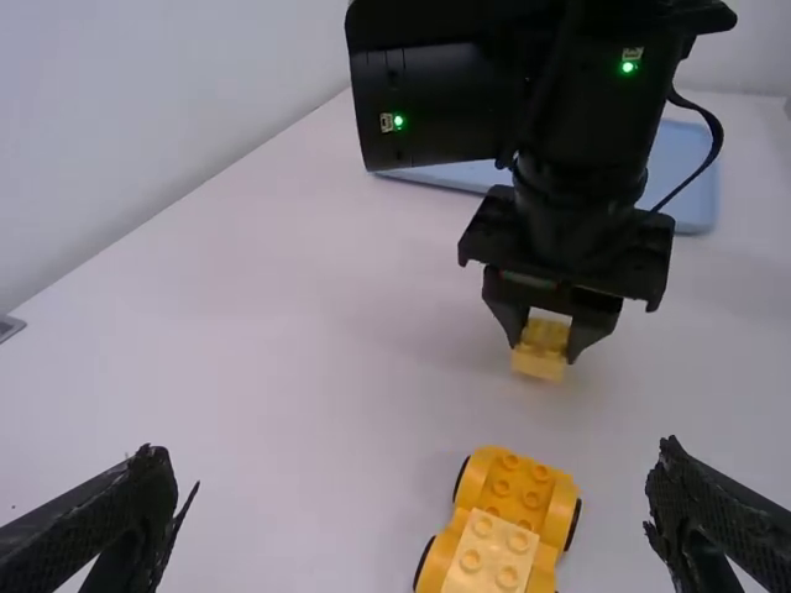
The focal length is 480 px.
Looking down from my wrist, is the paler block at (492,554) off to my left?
Nope
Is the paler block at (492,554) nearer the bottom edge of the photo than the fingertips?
Yep.
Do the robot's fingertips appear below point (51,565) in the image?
Nope.
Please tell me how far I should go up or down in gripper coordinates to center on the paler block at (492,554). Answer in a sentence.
The gripper's vertical error to the paler block at (492,554), expressed in its own frame, is 11.6 cm down.
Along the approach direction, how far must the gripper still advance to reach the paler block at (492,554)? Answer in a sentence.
Measured along the approach axis, the fingertips are short of the paler block at (492,554) by 6.7 cm.
